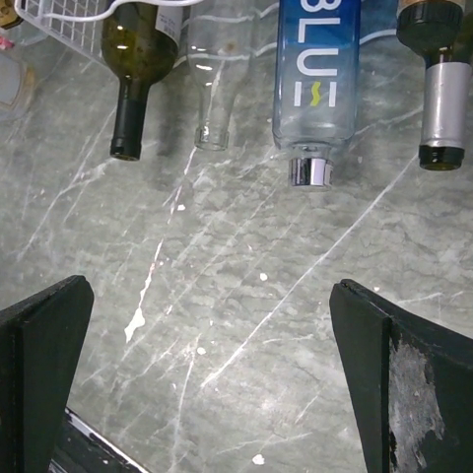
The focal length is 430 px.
To help someone find the dark green wine bottle at (141, 30), should I tell them to look left of the labelled bottle at (318, 34) in the image?
yes
If the dark green wine bottle at (141, 30) were slid straight toward the labelled bottle at (318, 34), would it move right or left across the image?
right
